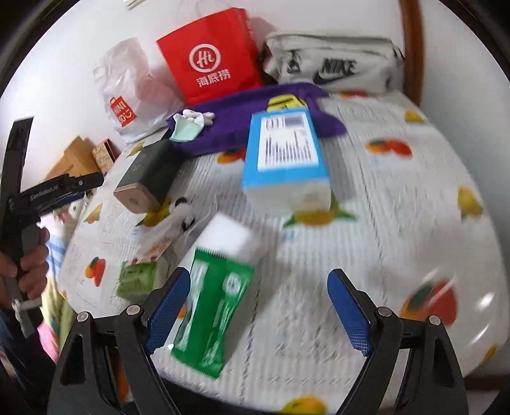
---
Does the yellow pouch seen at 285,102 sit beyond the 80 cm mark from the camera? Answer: No
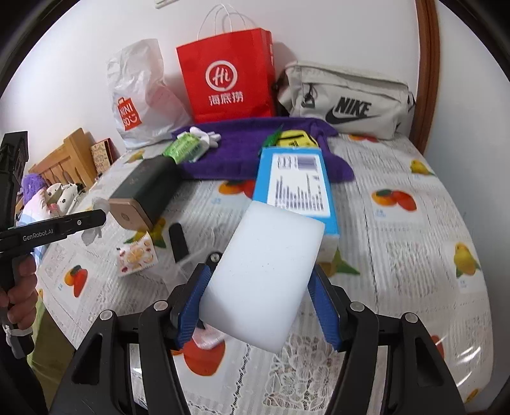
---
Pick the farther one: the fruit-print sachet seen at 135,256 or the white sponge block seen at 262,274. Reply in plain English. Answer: It's the fruit-print sachet.
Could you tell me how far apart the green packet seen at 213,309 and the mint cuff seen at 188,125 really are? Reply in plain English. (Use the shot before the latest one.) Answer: That's roughly 39.1 cm.
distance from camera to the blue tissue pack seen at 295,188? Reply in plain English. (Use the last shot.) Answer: 21.2 cm from the camera.
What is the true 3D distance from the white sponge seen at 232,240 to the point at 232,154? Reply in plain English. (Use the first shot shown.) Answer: I get 19.5 cm.
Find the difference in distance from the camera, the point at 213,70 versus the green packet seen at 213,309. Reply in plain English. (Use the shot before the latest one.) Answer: It's 24.1 cm deeper.
